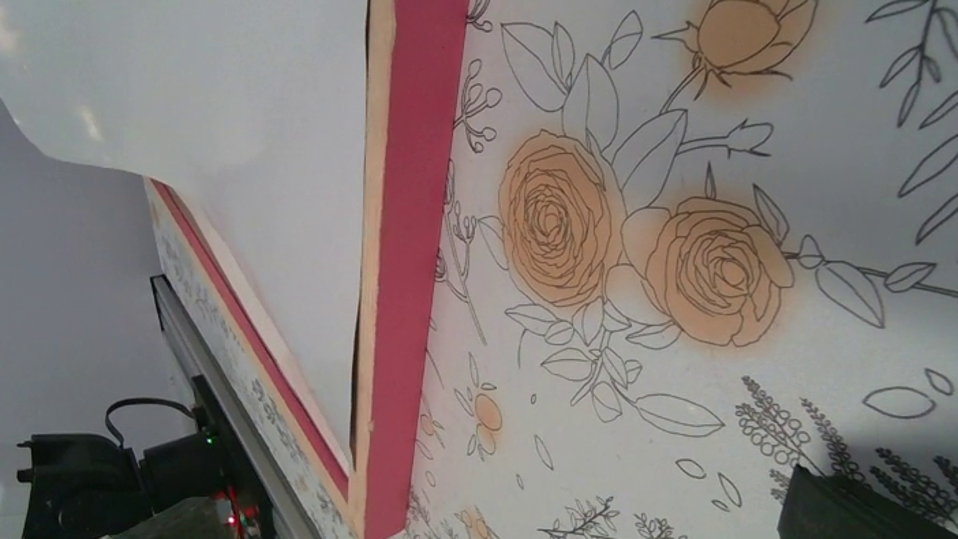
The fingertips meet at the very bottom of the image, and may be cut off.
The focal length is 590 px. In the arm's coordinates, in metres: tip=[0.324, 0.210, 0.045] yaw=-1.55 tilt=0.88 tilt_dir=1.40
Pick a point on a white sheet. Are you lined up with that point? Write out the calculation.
White sheet: pixel (253, 143)
Going straight down, the gripper lands at: (668, 445)
Offset right in the image ≈ -0.207 m
Offset up in the image ≈ 0.062 m
Image right, in the arm's axes = (cos(yaw), sin(yaw)) = (cos(-1.55), sin(-1.55)) = (0.021, -1.000)
Image up, in the arm's axes = (-sin(yaw), cos(yaw)) = (1.000, 0.021)
Move = offset right × image right + offset up × image up = -0.207 × (0.021, -1.000) + 0.062 × (1.000, 0.021) = (0.058, 0.208) m
New position = tip + move = (0.324, 0.210) + (0.058, 0.208) = (0.382, 0.418) m
Length of the move = √(0.058² + 0.208²) = 0.216 m
Lined up (within 0.02 m)? 0.216 ≥ 0.02, so no
